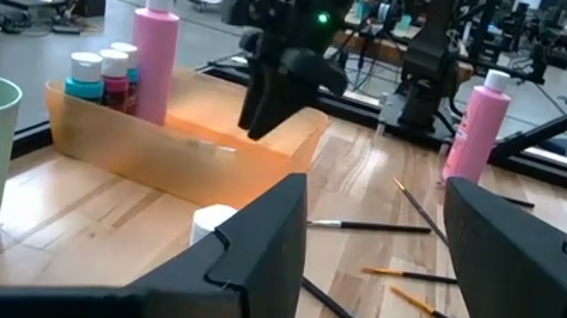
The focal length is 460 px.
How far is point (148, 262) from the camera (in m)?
0.352
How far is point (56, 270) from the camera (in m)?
0.323
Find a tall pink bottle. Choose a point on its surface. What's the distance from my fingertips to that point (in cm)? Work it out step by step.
Where the fingertips would meet: pixel (379, 205), depth ≈ 11.0 cm
Tall pink bottle: pixel (488, 104), depth ≈ 57.3 cm
Ahead = object depth - fingertip depth = 57.3 - 11.0 = 46.3 cm
Right of the fingertips ≈ 18.1 cm
Down from the fingertips ≈ -4.5 cm
Straight-line distance = √(ahead² + right² + down²) = √(46.3² + 18.1² + (-4.5)²) = 49.9 cm
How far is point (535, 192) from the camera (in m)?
0.727
